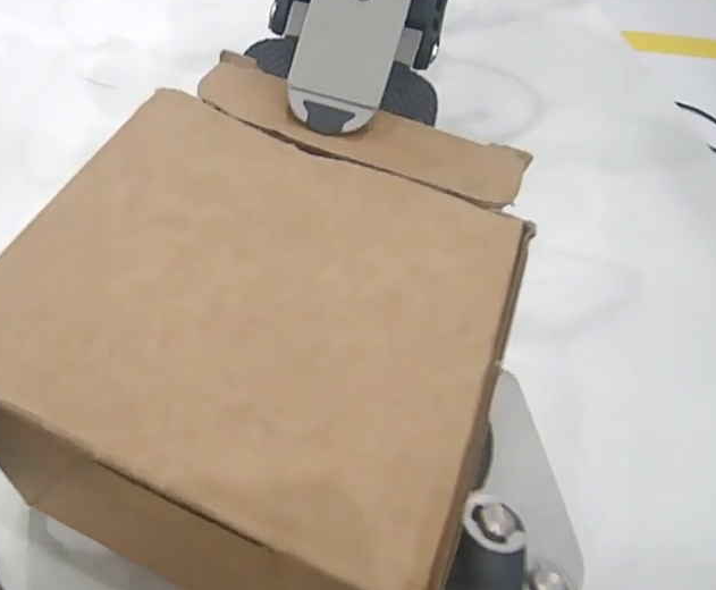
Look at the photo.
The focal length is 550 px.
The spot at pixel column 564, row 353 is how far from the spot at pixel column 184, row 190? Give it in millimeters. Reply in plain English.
Measured in 3D, the distance from the spot at pixel column 184, row 190 to the spot at pixel column 564, row 353 is 157 millimetres.

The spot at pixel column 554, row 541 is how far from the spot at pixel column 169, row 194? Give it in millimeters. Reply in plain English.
Measured in 3D, the distance from the spot at pixel column 169, row 194 to the spot at pixel column 554, row 541 is 90 millimetres.

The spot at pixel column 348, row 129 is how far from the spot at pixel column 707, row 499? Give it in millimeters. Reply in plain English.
Measured in 3D, the distance from the spot at pixel column 707, row 499 to the spot at pixel column 348, row 129 is 164 millimetres.

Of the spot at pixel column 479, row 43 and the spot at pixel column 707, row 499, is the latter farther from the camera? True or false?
false

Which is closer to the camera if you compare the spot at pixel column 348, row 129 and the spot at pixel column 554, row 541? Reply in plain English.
Of the spot at pixel column 348, row 129 and the spot at pixel column 554, row 541, nearest the camera position is the spot at pixel column 554, row 541.

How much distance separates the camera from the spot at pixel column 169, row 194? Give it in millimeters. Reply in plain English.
From the lens, the spot at pixel column 169, row 194 is about 103 millimetres away.

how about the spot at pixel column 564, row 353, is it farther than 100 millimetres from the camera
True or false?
true

